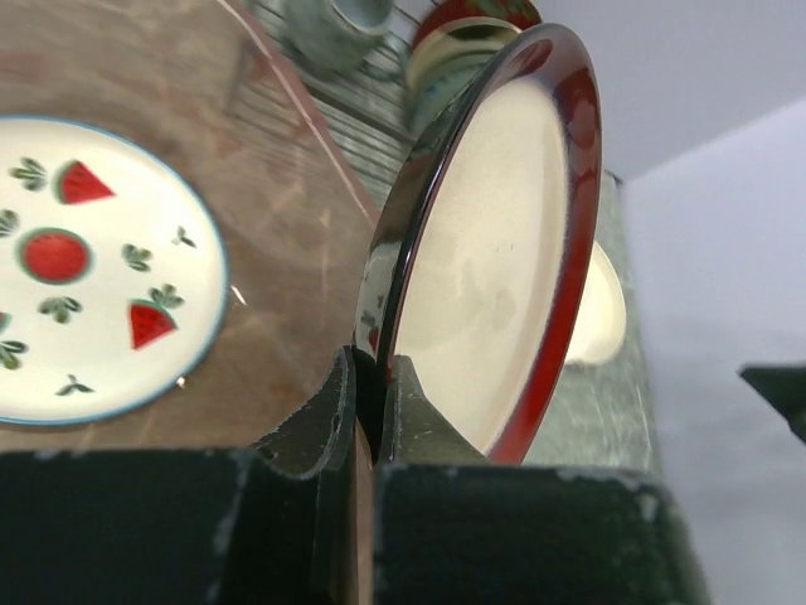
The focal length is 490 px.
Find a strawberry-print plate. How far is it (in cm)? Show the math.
Location: (113, 265)
Opposite edges: (113, 135), (113, 414)
Size in the image = 414 - 135 = 279 px
Real size ≈ 20.2 cm
Distance = focal length × real size / size in the image = 490 × 20.2 / 279 = 35.5 cm
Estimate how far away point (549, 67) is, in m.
0.184
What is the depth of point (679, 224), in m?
0.848
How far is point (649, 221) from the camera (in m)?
0.893
